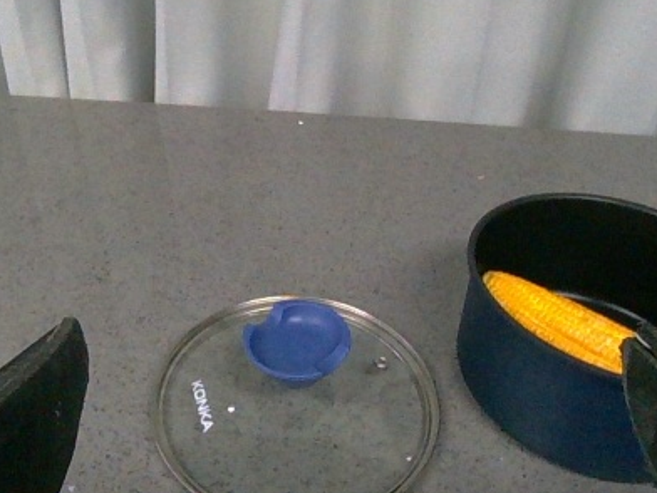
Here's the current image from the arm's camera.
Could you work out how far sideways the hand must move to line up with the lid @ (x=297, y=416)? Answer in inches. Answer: 0.1 left
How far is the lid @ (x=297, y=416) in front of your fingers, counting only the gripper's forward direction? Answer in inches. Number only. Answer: 7.8
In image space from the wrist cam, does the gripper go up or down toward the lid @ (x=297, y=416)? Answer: down
